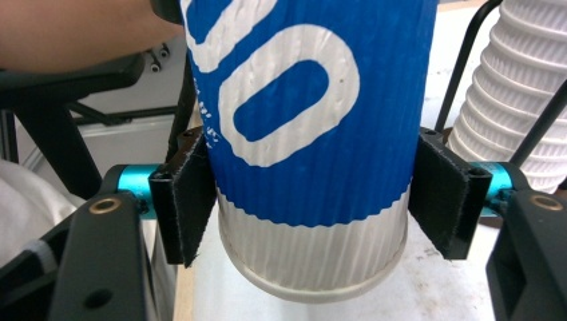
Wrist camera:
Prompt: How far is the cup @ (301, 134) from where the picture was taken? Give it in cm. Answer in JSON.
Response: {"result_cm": 6.6}

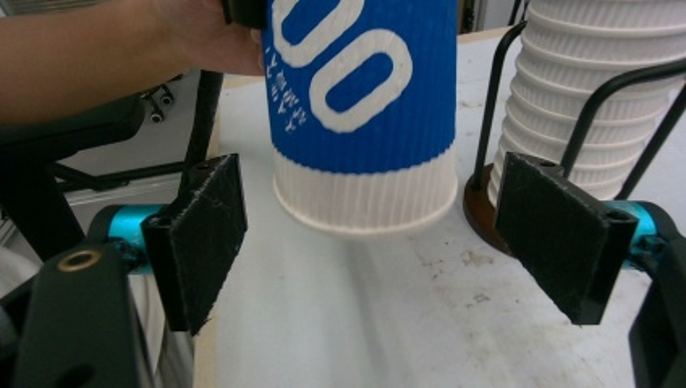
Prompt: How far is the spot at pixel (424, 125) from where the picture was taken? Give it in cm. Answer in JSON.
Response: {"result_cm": 10.6}

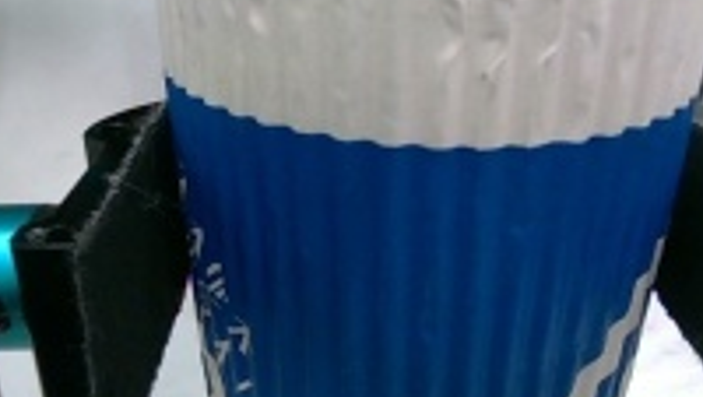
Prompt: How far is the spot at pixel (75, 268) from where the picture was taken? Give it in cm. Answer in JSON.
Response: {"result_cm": 6.7}

